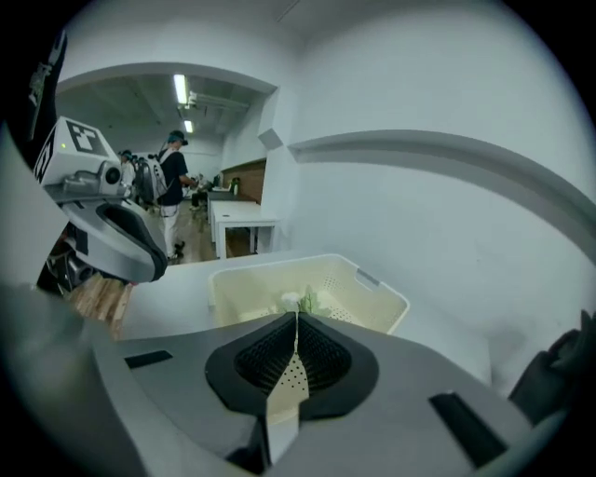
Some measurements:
For this image, determine the depth of the flowers near (301,300).
1. 100.8 cm
2. 28.9 cm
3. 188.3 cm
4. 53.9 cm
2
Give me the depth of the spot at pixel (239,307).
1. 65.1 cm
2. 29.9 cm
2
I want to know how far the flowers near (301,300) is from the spot at pixel (335,172).
1. 102.5 cm
2. 56.3 cm
1
Is the spot at pixel (274,211) at a shallower depth than the spot at pixel (335,172)?
1. Yes
2. No
2
In this picture, how far from the camera is the spot at pixel (214,147)?
1. 711.7 cm
2. 412.6 cm
3. 239.2 cm
2
Judging from the image, how far is the spot at pixel (269,283) from the spot at pixel (293,236)?
1. 279.6 cm
2. 183.3 cm
3. 120.1 cm
4. 78.7 cm
3
Please report how much more distance separates the camera from the spot at pixel (293,236) than from the spot at pixel (269,283).
1. 58.8 cm
2. 29.0 cm
3. 119.2 cm
3
I want to know how far the spot at pixel (409,237) is from the camera.
1. 65.6 cm
2. 34.8 cm
1
